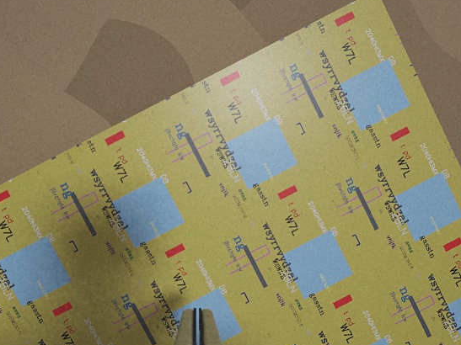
left-right and up-down from the gripper axis to pixel (390, 316) (mm) ... right 89 and down 22
the book along-axis offset from the jaw tips (mm) ... 37
alignment offset from the gripper's centerline to pixel (361, 79) (mm) ... right 73 and up 86
